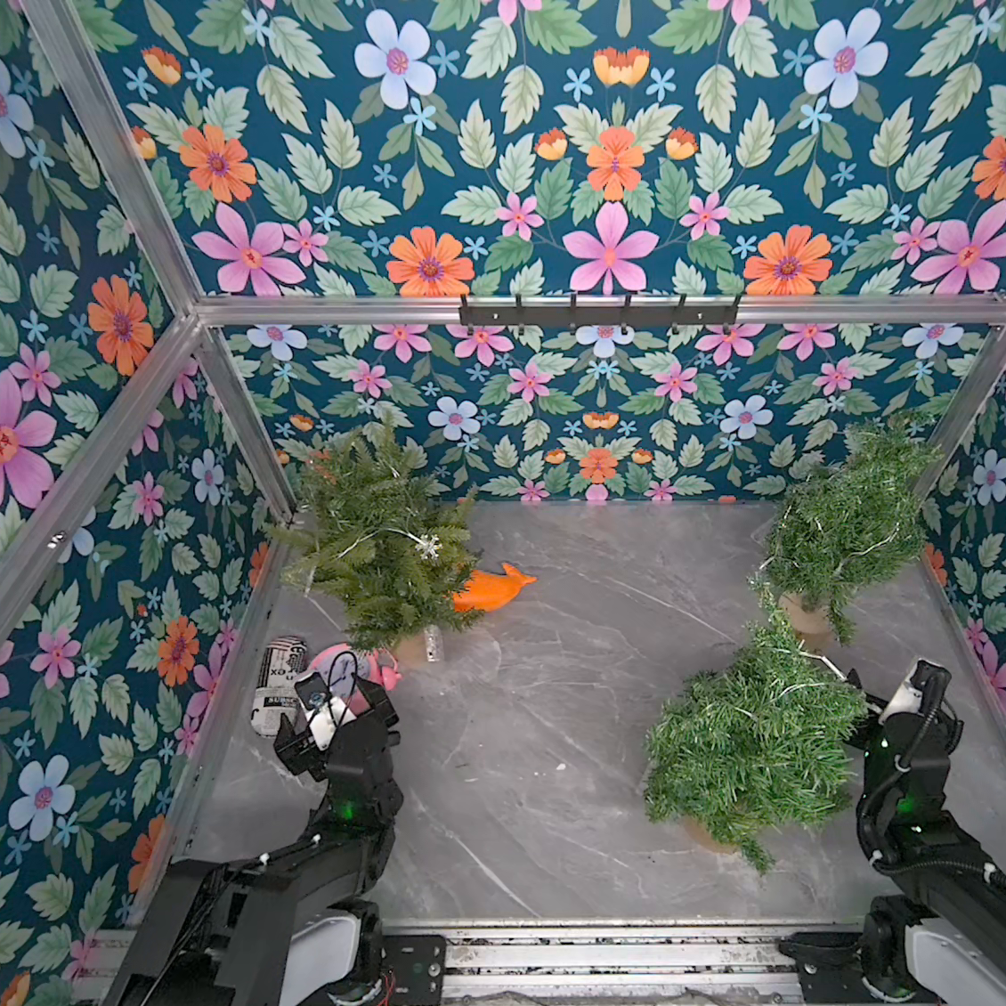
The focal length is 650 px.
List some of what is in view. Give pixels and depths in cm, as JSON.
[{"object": "orange plush toy", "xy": [485, 590], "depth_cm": 106.0}, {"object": "black hook rail", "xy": [469, 315], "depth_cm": 93.3}]
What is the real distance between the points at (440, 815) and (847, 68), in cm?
103.3
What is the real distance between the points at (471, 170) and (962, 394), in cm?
83.2
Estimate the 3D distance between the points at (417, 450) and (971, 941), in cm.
102.0
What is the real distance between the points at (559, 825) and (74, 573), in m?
0.664
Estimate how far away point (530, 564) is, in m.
1.146
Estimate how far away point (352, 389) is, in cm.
107.3
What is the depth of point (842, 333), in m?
1.000
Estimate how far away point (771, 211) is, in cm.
85.9
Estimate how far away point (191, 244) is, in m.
0.889
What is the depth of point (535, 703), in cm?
97.1
